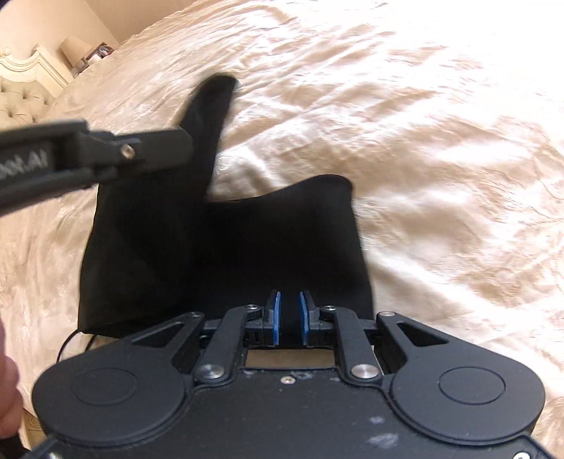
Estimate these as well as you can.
The photo places the black pants at pixel x=226, y=247 at a depth of two hundred twenty-seven millimetres.
From the viewpoint, the cream bedspread at pixel x=441, y=141 is farther than point x=392, y=351 by approximately one hundred thirty-six millimetres.
The estimated depth of point x=505, y=164 from the camera is one hundred seventy-five millimetres.
Between point x=239, y=151 and point x=358, y=122, the one more in the foreground is point x=358, y=122.
Of the two, point x=454, y=115 and point x=346, y=89, the farther is point x=346, y=89.
From the lens, point x=223, y=288 is about one hundred ninety-seven millimetres away.
